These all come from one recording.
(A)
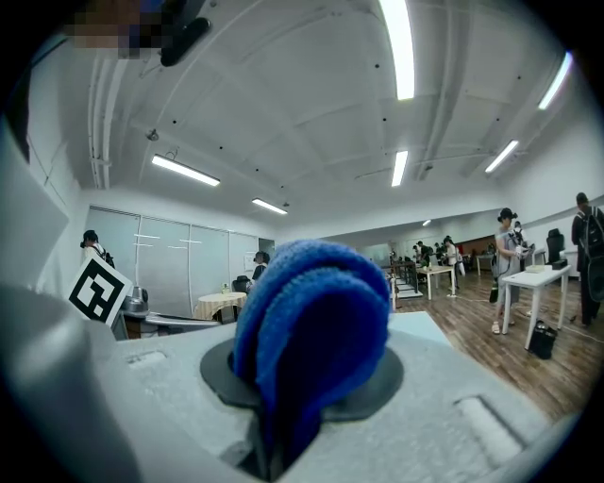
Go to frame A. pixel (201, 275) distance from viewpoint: 9 ft
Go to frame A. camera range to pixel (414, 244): 15 ft
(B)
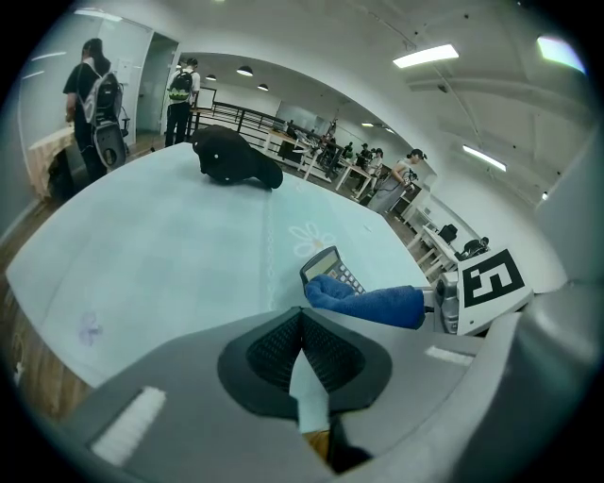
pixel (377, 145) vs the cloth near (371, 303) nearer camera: the cloth near (371, 303)
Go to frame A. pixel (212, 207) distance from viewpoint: 11 ft
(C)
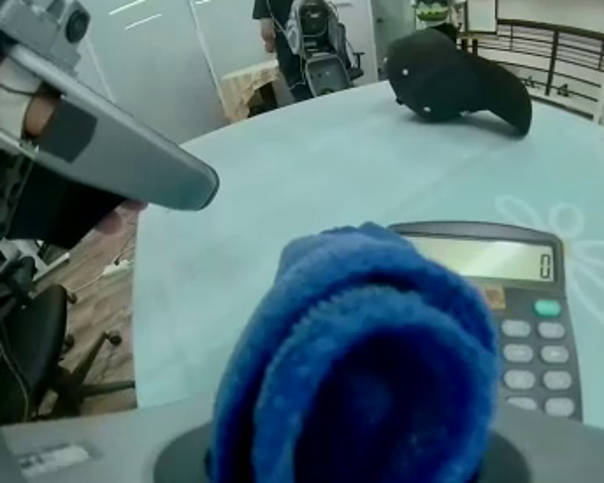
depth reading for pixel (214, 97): 9 ft
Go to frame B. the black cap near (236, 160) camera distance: 1 ft
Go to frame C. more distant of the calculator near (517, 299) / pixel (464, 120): pixel (464, 120)
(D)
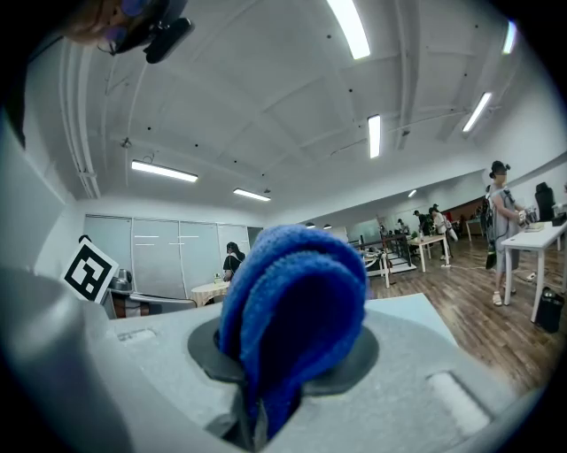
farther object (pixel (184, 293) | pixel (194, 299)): pixel (184, 293)
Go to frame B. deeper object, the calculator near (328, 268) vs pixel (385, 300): the calculator near (328, 268)
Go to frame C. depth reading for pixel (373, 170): 1 ft
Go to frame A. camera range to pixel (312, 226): 16 ft
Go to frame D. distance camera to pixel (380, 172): 11 ft
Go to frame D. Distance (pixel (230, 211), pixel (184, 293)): 9 ft
